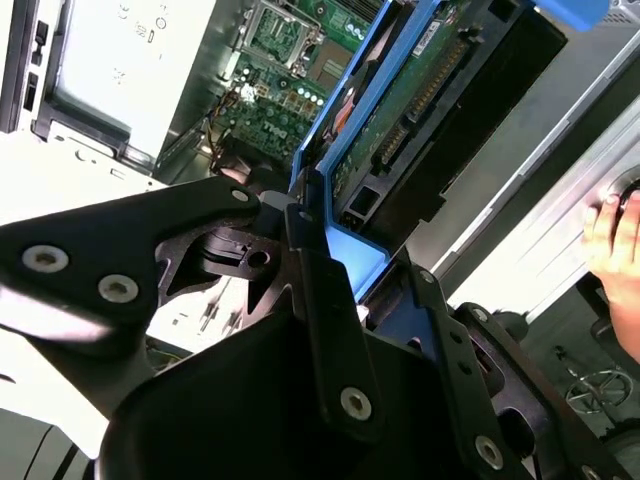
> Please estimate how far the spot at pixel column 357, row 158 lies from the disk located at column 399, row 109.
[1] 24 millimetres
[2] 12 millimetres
[1] 24 millimetres
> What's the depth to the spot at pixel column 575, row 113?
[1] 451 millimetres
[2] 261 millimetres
[2] 261 millimetres
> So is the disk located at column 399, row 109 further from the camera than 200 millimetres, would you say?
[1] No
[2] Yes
[1] No
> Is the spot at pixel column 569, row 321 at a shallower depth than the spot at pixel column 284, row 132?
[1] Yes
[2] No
[2] No
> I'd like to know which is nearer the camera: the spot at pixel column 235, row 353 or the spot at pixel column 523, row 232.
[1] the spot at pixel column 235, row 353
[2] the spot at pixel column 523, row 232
[1] the spot at pixel column 235, row 353
